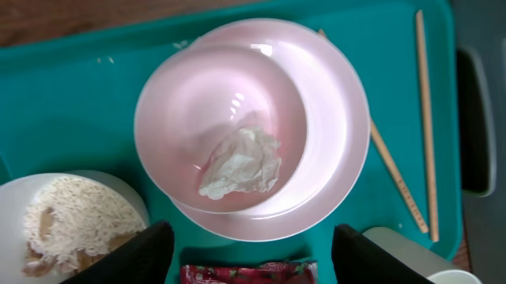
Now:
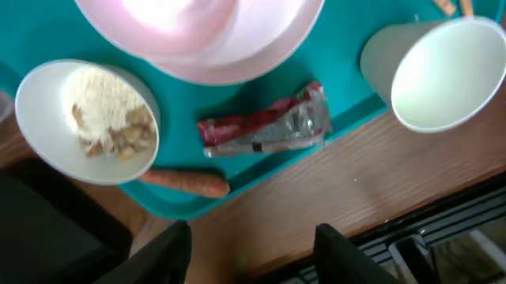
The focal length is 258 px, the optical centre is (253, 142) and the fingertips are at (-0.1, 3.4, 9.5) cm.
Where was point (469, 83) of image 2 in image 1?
out of view
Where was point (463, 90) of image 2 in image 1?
out of view
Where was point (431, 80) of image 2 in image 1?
out of view
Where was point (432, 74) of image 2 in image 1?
out of view
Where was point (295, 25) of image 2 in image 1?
[305, 209]
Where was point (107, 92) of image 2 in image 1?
[102, 208]
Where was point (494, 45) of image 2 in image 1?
out of view
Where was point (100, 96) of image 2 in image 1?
[91, 209]
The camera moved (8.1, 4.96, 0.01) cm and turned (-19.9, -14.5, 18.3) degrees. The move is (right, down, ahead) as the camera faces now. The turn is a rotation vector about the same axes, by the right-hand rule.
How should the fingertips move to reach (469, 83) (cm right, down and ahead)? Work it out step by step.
Same point in image 1: out of view, so can't triangulate
Estimated depth ≈ 18.0 cm
Right of the camera ≈ 15.3 cm
Down from the camera ≈ -4.2 cm
From the fingertips = (right, down, depth) − fingertips = (15.3, -4.2, 18.0) − (-0.1, 3.4, 9.5) = (15.4, -7.6, 8.5) cm
Would closing now pinch that exact spot? no
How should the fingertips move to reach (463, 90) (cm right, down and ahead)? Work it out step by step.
Same point in image 1: out of view, so can't triangulate
Estimated depth ≈ 18.2 cm
Right of the camera ≈ 15.0 cm
Down from the camera ≈ -3.8 cm
From the fingertips = (right, down, depth) − fingertips = (15.0, -3.8, 18.2) − (-0.1, 3.4, 9.5) = (15.1, -7.2, 8.7) cm
Would closing now pinch that exact spot? no
